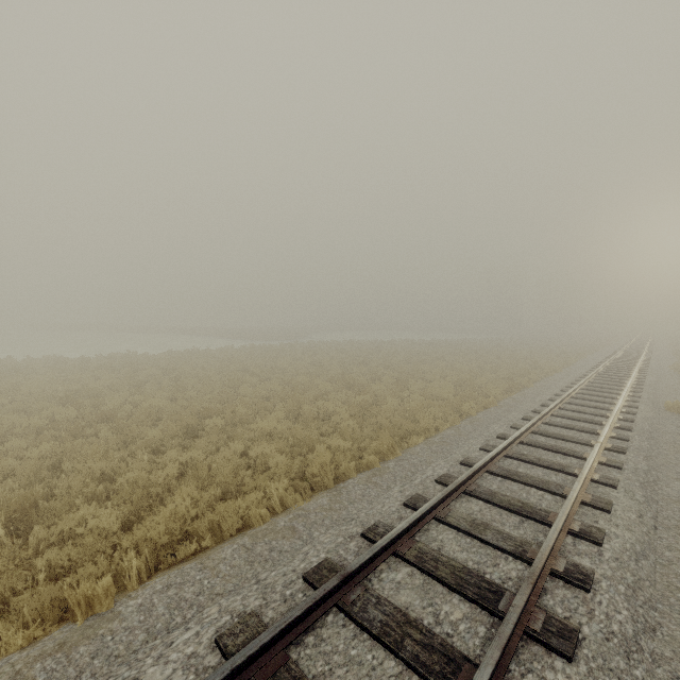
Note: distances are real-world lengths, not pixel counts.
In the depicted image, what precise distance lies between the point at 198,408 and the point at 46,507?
6.00 m

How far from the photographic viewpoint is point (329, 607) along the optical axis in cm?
356

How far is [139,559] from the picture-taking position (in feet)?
15.8

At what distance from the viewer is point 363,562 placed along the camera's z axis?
13.1 ft

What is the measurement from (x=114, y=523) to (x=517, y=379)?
18685mm

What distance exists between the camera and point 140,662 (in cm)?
309

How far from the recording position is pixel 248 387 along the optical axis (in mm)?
15406

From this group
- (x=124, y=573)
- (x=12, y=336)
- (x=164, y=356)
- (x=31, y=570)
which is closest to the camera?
(x=124, y=573)

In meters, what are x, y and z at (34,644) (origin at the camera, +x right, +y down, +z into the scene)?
(-3.11, 3.10, 3.46)

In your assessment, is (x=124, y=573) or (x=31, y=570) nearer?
(x=124, y=573)

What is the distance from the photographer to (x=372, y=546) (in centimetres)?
425

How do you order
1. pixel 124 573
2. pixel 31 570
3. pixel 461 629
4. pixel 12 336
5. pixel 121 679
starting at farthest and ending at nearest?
pixel 12 336 > pixel 31 570 > pixel 124 573 > pixel 461 629 > pixel 121 679

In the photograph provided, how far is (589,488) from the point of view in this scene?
6270 millimetres

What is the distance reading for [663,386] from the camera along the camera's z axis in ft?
53.9

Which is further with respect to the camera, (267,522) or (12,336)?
(12,336)

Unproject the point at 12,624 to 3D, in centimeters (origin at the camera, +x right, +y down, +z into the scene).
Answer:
(-376, 326, 390)

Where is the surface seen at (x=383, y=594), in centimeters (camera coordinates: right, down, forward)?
(48, 286, 382)

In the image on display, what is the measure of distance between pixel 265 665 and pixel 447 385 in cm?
1420

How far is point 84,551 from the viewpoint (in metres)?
5.09
